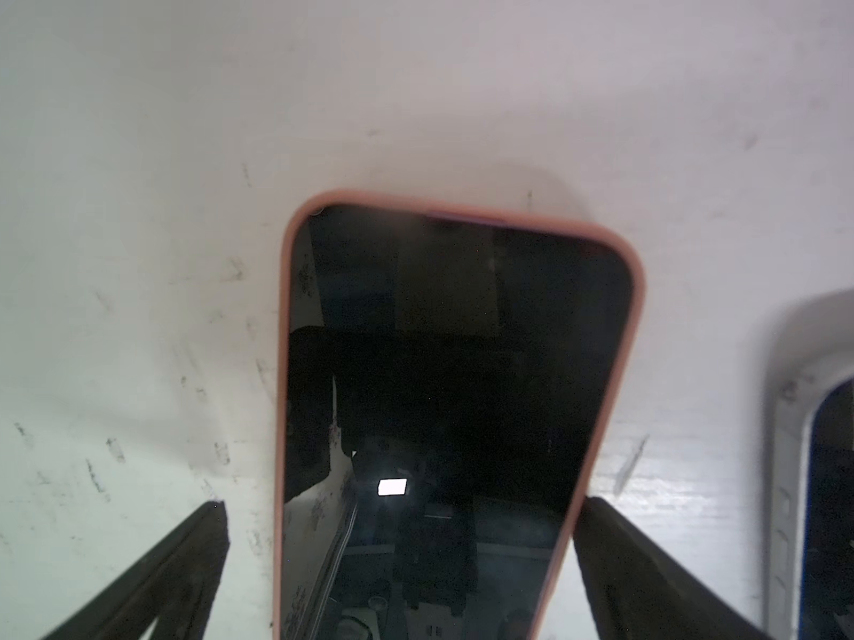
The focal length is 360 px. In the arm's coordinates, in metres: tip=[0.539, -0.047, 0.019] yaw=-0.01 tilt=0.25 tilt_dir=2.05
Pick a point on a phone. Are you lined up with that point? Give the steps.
Phone: at (458, 318)
Where the gripper would land: (404, 519)
Error right in the picture ≈ 0.012 m
Error up in the picture ≈ 0.053 m
Picture right, in the arm's axes = (cos(yaw), sin(yaw)) = (cos(-0.01), sin(-0.01)) = (1.000, -0.010)
Picture up, in the arm's axes = (-sin(yaw), cos(yaw)) = (0.010, 1.000)
Move = error right × picture right + error up × picture up = 0.012 × (1.000, -0.010) + 0.053 × (0.010, 1.000) = (0.013, 0.053) m
Target = tip + move = (0.539, -0.047) + (0.013, 0.053) = (0.552, 0.006) m
Length of the move = √(0.013² + 0.053²) = 0.055 m
Lined up (within 0.02 m)? 0.055 ≥ 0.02, so no
